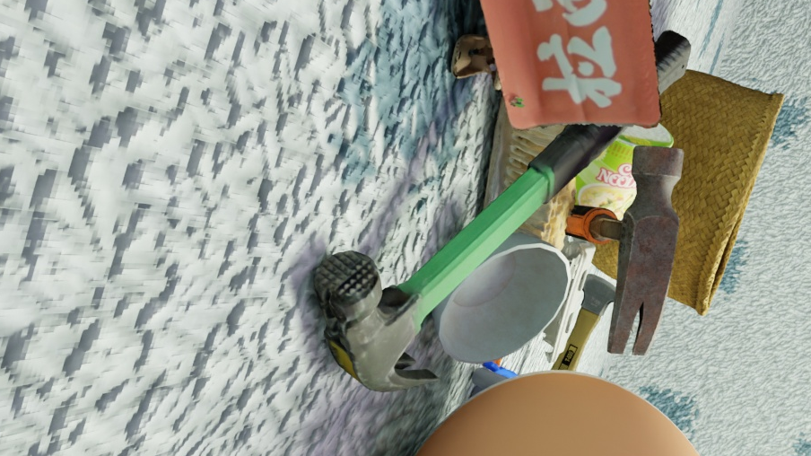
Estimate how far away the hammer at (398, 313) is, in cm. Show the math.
Edges: (317, 300), (690, 53)
Actual size across the line of sight ≈ 26.8 cm
Size in the image = √((690 - 317)² + (300 - 53)²) = 447 px
Focal length ≈ 820 px
Distance = focal length × actual size / size in the image = 820 × 26.8 / 447 = 49.2 cm
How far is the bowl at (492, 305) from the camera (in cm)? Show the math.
Edges: (448, 355), (559, 250)
Actual size across the line of sight ≈ 10.8 cm
Size in the image = √((559 - 448)² + (355 - 250)²) = 153 px
Distance = focal length × actual size / size in the image = 820 × 10.8 / 153 = 57.9 cm
